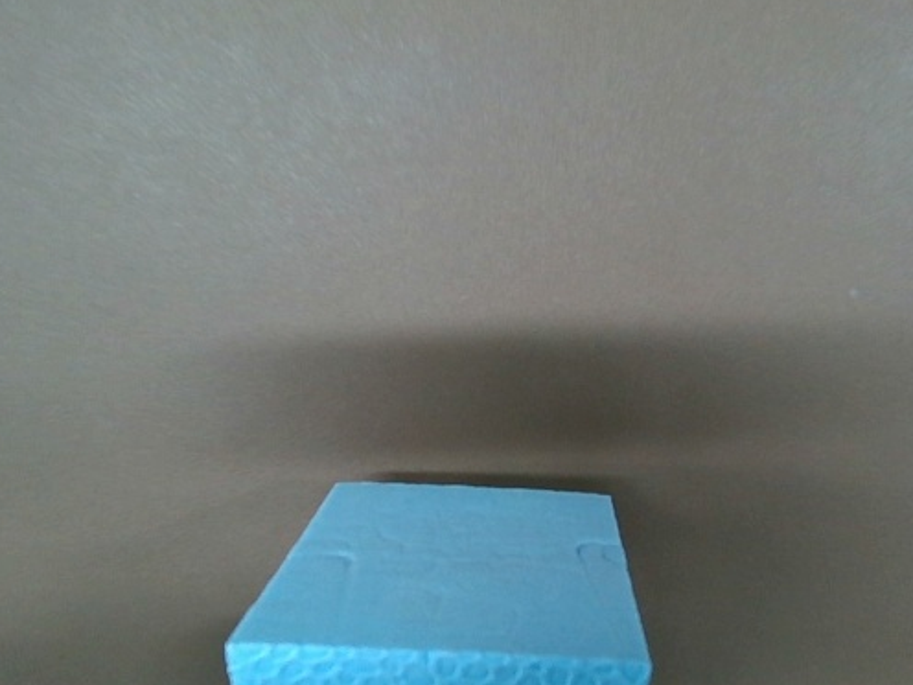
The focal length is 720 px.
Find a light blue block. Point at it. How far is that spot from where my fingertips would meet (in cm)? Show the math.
Where the fingertips would meet: at (461, 684), depth ≈ 16.4 cm
Light blue block: at (440, 650), depth ≈ 10.0 cm
Ahead = object depth - fingertip depth = 10.0 - 16.4 = -6.4 cm
Right of the fingertips ≈ 0.1 cm
Down from the fingertips ≈ -2.9 cm
Straight-line distance = sqrt(ahead^2 + right^2 + down^2) = sqrt((-6.4)^2 + 0.1^2 + (-2.9)^2) = 7.0 cm
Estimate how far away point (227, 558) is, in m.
0.170
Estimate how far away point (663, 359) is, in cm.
16.9
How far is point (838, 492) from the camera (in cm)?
18.2
